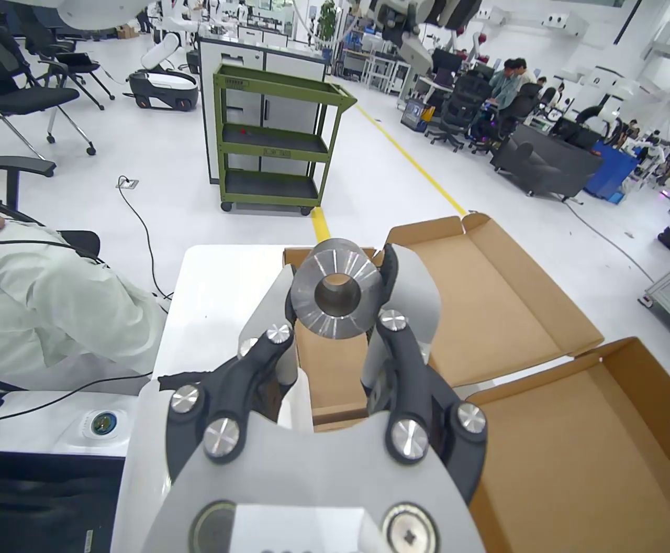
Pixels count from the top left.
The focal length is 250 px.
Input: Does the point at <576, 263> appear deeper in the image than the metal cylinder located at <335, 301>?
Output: yes
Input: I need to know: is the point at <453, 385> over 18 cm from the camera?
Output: yes
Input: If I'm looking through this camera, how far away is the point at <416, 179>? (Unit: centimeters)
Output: The point at <416, 179> sits about 234.3 cm away.
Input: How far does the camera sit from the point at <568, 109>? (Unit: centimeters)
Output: Its depth is about 234.2 cm.
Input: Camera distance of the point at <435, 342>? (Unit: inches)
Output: The depth is 16.3 in.
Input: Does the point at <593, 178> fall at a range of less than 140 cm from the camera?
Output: no
